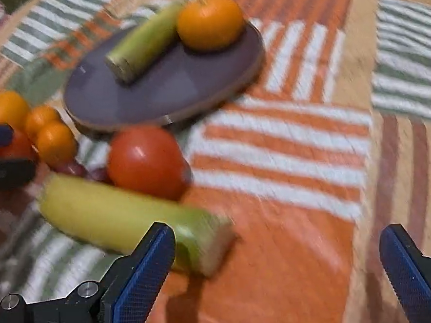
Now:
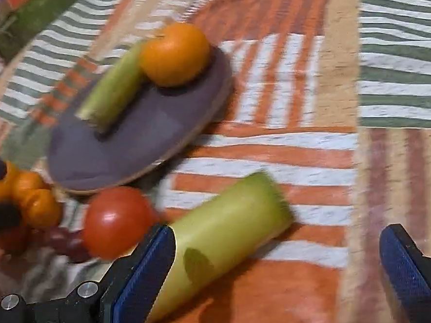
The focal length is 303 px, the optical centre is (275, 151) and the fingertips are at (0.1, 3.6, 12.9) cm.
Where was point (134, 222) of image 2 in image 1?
[164, 161]
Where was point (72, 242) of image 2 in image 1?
[89, 176]
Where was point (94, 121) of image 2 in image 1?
[124, 67]
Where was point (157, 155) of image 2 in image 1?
[187, 106]
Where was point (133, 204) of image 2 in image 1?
[163, 145]
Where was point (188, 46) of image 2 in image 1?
[226, 14]
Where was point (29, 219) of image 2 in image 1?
[41, 152]
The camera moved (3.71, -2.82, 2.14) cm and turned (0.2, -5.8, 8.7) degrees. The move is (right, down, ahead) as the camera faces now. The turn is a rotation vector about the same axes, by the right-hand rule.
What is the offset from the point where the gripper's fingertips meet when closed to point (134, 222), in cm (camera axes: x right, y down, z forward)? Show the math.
Same point in image 1: (164, 161)
Lens distortion: too large to triangulate
Depth ~ 15.0 cm
Right of the camera ~ -7.7 cm
Down from the camera ~ 3.9 cm
From the fingertips = (right, down, depth) - fingertips = (-7.7, 3.9, 15.0) - (0.1, 3.6, 12.9) = (-7.8, 0.3, 2.1) cm
Between the fingers? no
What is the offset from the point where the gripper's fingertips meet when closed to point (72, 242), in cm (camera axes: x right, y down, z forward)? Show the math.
Same point in image 1: (89, 176)
Lens distortion: too large to triangulate
Depth ~ 16.3 cm
Right of the camera ~ -13.6 cm
Down from the camera ~ 6.1 cm
From the fingertips = (right, down, depth) - fingertips = (-13.6, 6.1, 16.3) - (0.1, 3.6, 12.9) = (-13.7, 2.5, 3.4) cm
Between the fingers? no
